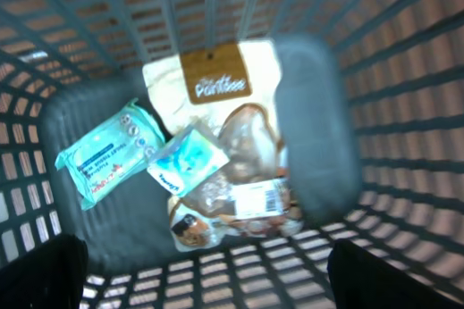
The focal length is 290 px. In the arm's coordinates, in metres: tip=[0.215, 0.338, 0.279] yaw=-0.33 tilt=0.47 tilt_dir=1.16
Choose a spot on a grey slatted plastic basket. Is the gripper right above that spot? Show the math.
Grey slatted plastic basket: pixel (19, 45)
Where the gripper would land: (196, 184)
Error right in the image ≈ -0.141 m
Error up in the image ≈ 0.116 m
Image right, in the arm's axes = (cos(yaw), sin(yaw)) = (cos(-0.33), sin(-0.33)) = (0.946, -0.324)
Image up, in the arm's axes = (-sin(yaw), cos(yaw)) = (0.324, 0.946)
Move = error right · image right + error up · image up = -0.141 · (0.946, -0.324) + 0.116 · (0.324, 0.946) = (-0.096, 0.155) m
New position = tip + move = (0.215, 0.338) + (-0.096, 0.155) = (0.119, 0.493) m
Length of the move = √((-0.096)² + 0.155²) = 0.182 m
Lined up (within 0.02 m)? 0.182 ≥ 0.02, so no
